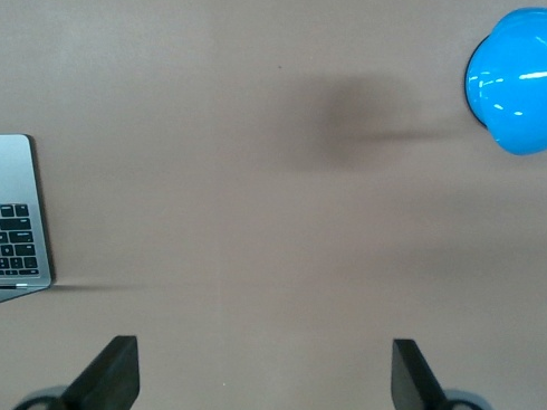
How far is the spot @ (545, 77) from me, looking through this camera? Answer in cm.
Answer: Looks like 28.8 centimeters.
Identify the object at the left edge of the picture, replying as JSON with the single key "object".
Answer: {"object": "laptop"}
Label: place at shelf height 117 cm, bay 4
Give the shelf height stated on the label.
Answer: 117 cm
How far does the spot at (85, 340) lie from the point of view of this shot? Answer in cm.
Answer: Somewhere near 64.6 centimeters.
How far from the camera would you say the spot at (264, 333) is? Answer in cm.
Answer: Close to 63.6 centimeters.
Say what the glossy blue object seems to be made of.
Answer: shiny plastic
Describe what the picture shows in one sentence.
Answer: A plain beige surface is seen from above, with part of a silver laptop at the left edge, a glossy blue rounded object at the upper right, and two dark gripper fingers at the bottom.
